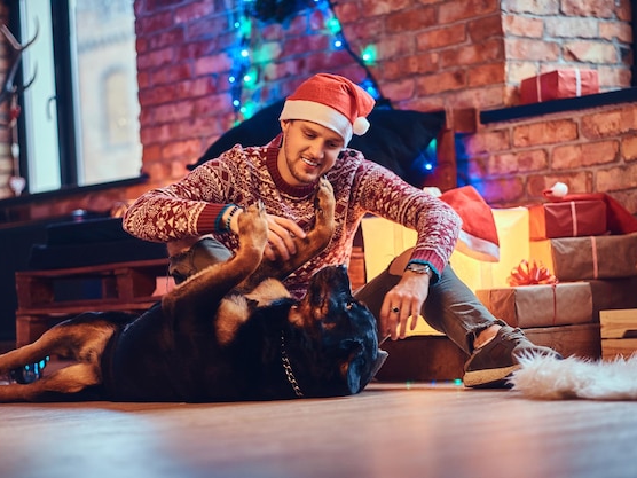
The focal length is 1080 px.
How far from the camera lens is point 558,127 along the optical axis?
13.0ft

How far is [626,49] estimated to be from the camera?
4213 millimetres

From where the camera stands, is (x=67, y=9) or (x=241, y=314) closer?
(x=241, y=314)

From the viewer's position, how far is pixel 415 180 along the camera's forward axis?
4183 millimetres

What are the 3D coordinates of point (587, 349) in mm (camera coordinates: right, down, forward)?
(823, 337, 3310)

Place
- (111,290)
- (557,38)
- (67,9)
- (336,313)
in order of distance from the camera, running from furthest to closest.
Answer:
(67,9) > (111,290) > (557,38) > (336,313)

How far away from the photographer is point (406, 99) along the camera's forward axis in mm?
4402

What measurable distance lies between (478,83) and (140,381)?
209cm

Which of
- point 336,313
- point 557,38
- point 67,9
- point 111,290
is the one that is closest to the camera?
point 336,313

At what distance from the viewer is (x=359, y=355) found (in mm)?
2472

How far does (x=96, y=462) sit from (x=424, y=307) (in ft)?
4.42

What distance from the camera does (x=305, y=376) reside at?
2480 mm

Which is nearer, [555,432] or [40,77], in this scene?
[555,432]

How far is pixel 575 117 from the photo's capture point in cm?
392

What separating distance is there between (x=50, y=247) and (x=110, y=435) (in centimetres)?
268

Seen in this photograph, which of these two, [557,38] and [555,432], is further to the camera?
[557,38]

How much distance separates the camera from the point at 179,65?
5.36 metres

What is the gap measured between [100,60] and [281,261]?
4185mm

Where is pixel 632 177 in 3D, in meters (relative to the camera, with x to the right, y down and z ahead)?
(1.11, -0.22, 3.82)

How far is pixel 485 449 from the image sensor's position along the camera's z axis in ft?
5.22

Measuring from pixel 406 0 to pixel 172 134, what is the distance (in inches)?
61.0

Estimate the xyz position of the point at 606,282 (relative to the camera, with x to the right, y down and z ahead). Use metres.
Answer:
(0.95, 0.14, 3.55)

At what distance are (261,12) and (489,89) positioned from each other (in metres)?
1.26
